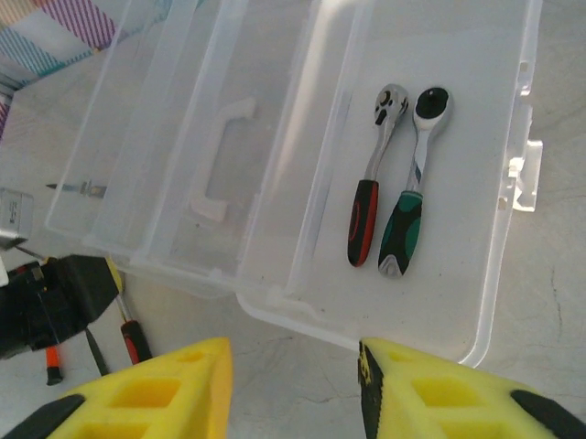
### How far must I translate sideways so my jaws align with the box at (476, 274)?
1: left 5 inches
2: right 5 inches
2

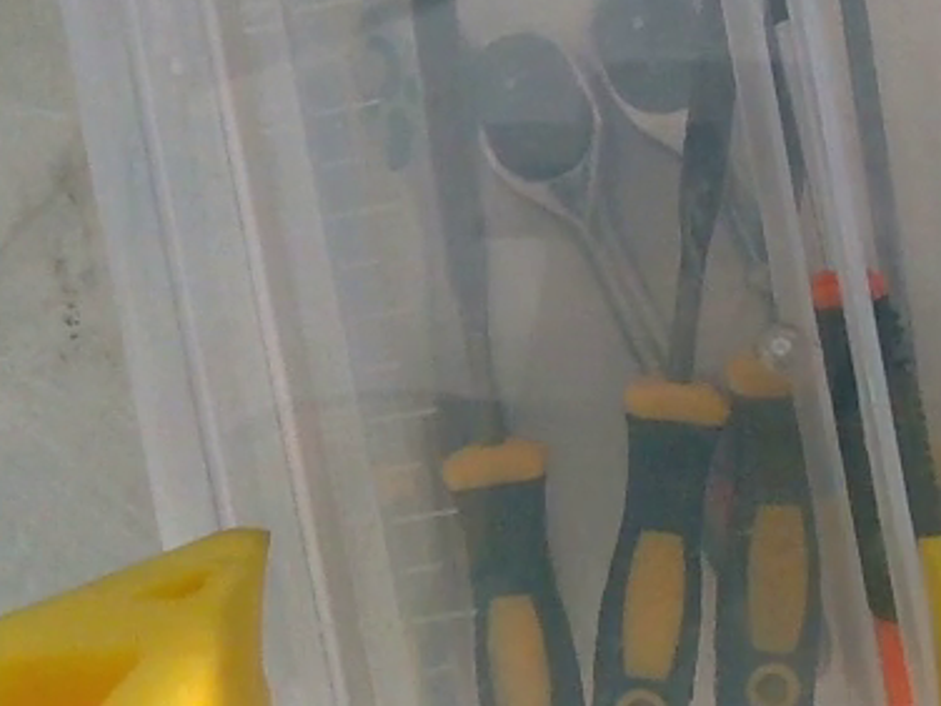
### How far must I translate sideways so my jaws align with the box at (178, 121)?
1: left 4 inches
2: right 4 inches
1

